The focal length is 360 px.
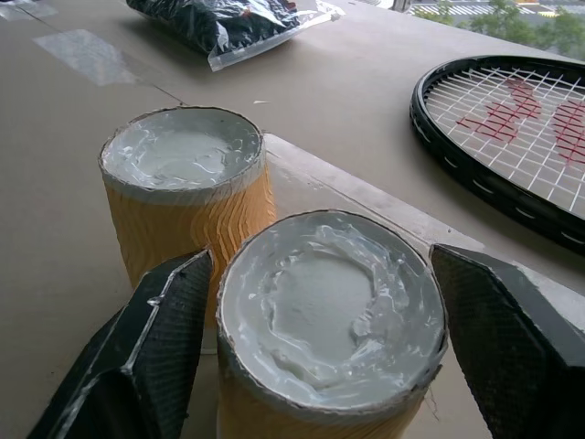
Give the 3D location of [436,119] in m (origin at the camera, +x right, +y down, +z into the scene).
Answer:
(0.123, -0.083, 0.298)

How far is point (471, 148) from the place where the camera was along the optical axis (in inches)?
10.73

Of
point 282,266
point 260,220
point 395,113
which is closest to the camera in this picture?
point 282,266

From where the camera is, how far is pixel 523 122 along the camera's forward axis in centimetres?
30.6

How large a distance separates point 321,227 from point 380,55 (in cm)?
36.8

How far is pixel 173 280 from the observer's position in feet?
0.256

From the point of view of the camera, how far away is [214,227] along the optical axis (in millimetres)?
120

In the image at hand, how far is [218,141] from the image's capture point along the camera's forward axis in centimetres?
13.3

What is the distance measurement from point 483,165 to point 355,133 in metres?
0.092

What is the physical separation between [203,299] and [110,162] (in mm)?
56

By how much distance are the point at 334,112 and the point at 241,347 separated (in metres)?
0.256

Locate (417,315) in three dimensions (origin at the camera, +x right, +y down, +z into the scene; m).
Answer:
(0.028, 0.021, 0.079)

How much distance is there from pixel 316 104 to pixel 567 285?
0.705ft

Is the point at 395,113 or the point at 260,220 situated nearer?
the point at 260,220

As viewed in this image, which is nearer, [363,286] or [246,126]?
[363,286]

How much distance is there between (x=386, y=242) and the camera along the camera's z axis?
3.64 inches

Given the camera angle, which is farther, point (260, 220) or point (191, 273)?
point (260, 220)

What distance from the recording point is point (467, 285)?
83 mm

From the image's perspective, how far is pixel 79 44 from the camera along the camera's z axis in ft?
1.269

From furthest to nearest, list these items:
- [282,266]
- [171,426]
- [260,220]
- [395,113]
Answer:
[395,113]
[260,220]
[282,266]
[171,426]

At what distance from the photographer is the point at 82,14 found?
0.456 meters

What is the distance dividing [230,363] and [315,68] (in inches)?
13.52

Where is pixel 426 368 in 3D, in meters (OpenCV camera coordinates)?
(0.027, 0.029, 0.070)
